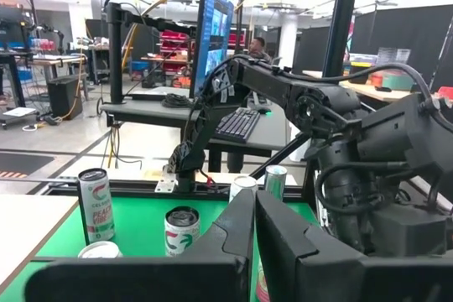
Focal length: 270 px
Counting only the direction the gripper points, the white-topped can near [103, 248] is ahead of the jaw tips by 0.234 m.
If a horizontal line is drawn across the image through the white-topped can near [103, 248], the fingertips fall above it.
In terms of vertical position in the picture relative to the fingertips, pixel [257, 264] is further down.
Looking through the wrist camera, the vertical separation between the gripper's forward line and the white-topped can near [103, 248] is 0.216 m down.
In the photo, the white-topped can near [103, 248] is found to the left of the gripper.
